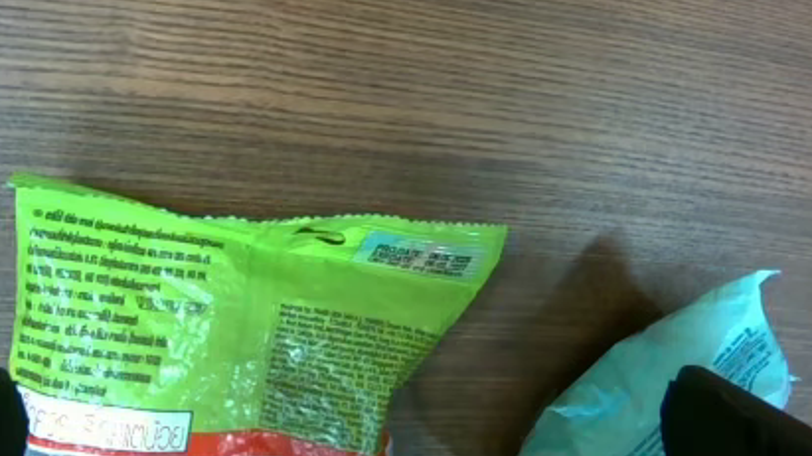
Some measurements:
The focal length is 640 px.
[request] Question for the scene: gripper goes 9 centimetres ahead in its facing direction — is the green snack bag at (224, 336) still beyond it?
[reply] no
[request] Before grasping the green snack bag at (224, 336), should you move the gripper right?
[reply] no
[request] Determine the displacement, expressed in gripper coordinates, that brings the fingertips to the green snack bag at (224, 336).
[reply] 3.4 centimetres left, then 4.7 centimetres down, then 7.1 centimetres forward
